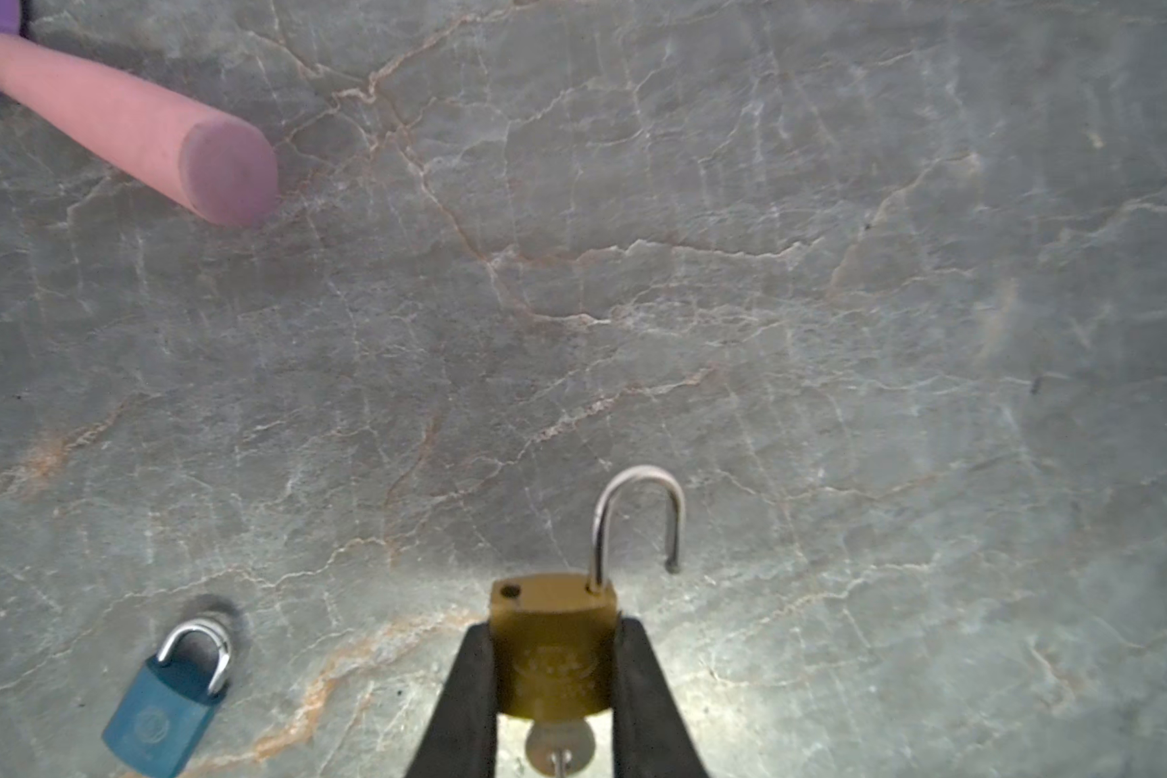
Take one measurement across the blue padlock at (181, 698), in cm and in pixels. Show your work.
Real size ≈ 2.5 cm
Opposite edges: (138, 673), (212, 717)
Size in pixels = √((212 - 138)² + (717 - 673)²) = 86 px
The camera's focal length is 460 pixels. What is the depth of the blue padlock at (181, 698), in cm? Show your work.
Depth = focal length · real size / size in pixels = 460 · 2.5 / 86 = 13.4 cm
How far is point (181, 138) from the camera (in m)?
0.107
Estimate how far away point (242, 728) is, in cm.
14.3
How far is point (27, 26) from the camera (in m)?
0.151
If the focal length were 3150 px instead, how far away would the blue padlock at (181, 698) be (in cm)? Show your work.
Depth = focal length · real size / size in pixels = 3150 · 2.5 / 86 = 91.6 cm
